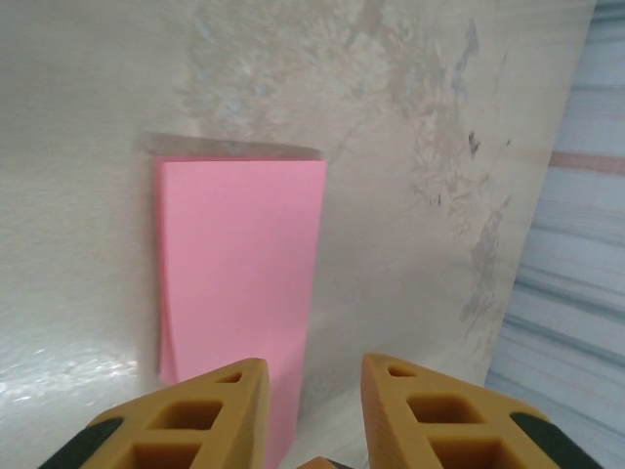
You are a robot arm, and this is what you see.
- Kindly provide the distance between pixel column 141, row 405 and pixel column 574, row 304. I need it in meters.
= 0.735
- Tell me the distance between the camera and pixel column 550, row 154. I need it in meters.
= 0.592
- Next, the distance between pixel column 550, row 154 and pixel column 331, row 450. I need it in meters.
= 0.545
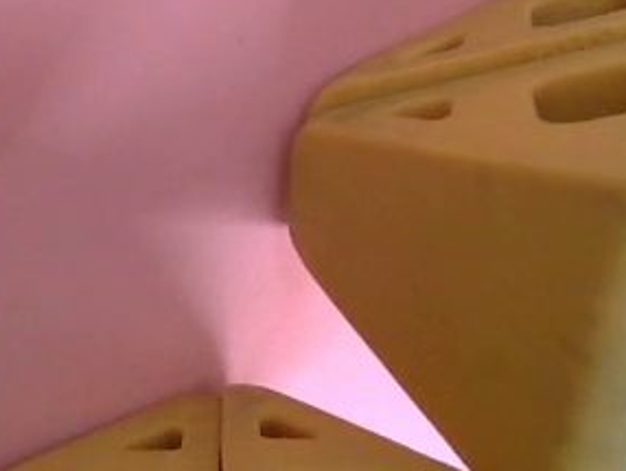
- Kindly provide the distance between pixel column 44, row 261 and pixel column 497, row 382. I need it in meters.
= 0.038
- Tell me the distance between the camera and pixel column 287, row 12. I need it in meters.
= 0.077
- Next, the distance between pixel column 462, row 25 and pixel column 388, row 430. I need it in meters.
= 0.058
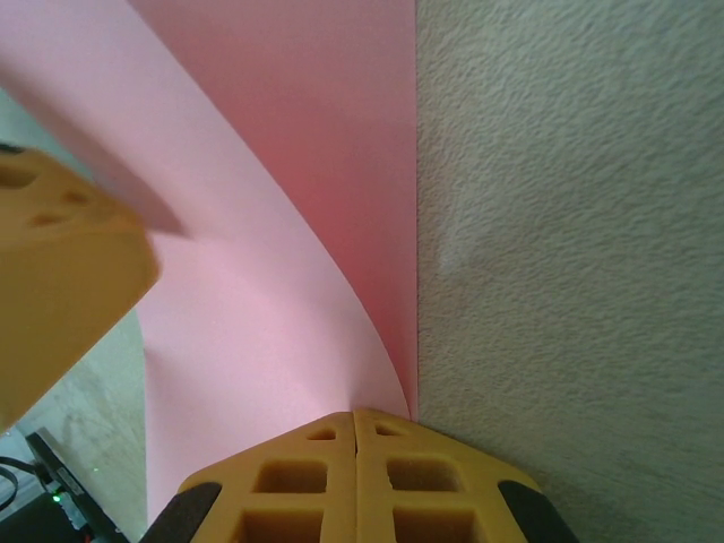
- Kindly provide the distance between pixel column 344, row 88 and pixel column 423, row 484. I need it in meters.
= 0.063
- Tell me the distance between the camera and pixel column 293, row 29. I need it in meters.
= 0.061
- Next, the distance between pixel column 306, row 444 and pixel column 298, row 40. I need it in meters.
= 0.063
